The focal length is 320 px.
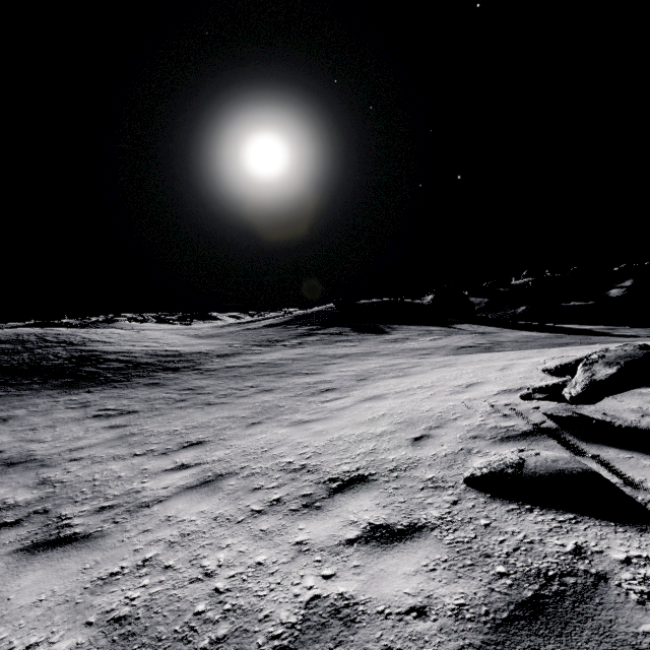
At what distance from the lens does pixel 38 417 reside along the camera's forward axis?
951 centimetres

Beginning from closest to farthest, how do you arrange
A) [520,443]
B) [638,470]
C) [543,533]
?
[543,533], [638,470], [520,443]

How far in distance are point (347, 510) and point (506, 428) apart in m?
2.47

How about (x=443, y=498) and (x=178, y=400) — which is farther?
(x=178, y=400)

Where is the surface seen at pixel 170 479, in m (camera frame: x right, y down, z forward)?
(-2.44, 2.44, 5.13)

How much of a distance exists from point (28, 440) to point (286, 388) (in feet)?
21.5

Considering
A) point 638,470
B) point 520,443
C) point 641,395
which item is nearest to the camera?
point 638,470

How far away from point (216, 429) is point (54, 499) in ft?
9.65

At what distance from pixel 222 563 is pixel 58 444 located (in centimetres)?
710

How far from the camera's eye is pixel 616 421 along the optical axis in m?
3.80

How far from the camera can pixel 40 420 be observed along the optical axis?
363 inches

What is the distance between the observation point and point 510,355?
1064 centimetres

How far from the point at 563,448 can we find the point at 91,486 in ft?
22.1

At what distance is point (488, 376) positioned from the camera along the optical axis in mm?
7199

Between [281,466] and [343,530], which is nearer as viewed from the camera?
[343,530]

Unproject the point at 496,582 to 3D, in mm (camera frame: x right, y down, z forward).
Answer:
(1092, 1643, 2074)

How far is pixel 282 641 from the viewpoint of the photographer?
200cm

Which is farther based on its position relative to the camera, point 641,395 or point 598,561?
point 641,395

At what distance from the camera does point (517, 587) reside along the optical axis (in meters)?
2.01

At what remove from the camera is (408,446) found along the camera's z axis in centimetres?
443

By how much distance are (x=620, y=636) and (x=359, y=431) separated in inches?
155

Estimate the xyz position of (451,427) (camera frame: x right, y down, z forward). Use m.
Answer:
(1.85, 1.49, 4.75)

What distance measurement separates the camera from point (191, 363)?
16531mm
